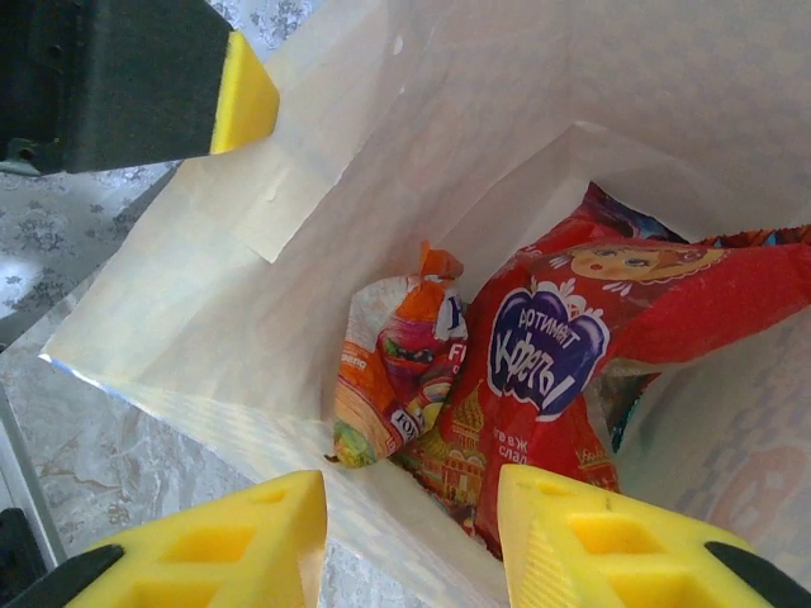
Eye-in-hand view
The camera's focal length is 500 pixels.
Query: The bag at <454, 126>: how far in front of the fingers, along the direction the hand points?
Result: 0.224 m
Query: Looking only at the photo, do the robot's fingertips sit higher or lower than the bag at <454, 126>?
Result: Lower
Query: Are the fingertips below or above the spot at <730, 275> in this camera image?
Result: Below
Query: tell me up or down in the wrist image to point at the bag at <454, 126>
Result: Up
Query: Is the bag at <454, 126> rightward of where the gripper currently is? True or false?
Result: True
